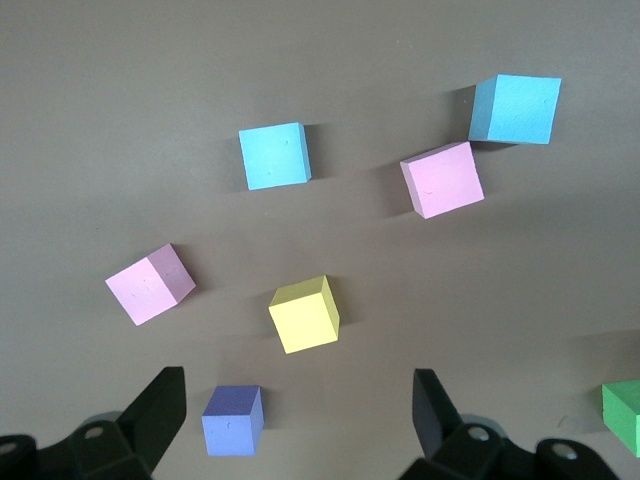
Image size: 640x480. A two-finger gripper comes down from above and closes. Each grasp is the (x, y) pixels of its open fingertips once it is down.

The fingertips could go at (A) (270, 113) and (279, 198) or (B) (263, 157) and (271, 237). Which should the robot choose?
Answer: A

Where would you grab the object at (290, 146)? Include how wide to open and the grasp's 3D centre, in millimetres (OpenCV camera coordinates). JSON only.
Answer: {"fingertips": [[241, 161], [315, 150]], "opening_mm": 82, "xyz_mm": [-49, -95, 418]}

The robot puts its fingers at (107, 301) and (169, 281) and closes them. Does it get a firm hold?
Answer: No

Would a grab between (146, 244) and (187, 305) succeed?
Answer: Yes

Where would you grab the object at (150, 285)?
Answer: [[130, 255], [176, 310]]

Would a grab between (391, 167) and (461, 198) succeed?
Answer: No

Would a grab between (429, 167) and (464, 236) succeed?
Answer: No

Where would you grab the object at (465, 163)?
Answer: [[401, 192], [476, 165]]

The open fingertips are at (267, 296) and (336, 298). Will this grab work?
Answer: Yes

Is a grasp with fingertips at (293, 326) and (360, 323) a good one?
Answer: No

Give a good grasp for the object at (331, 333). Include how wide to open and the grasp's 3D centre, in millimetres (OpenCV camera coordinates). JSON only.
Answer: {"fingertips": [[272, 288], [343, 317]], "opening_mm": 90, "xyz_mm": [-17, 69, 456]}

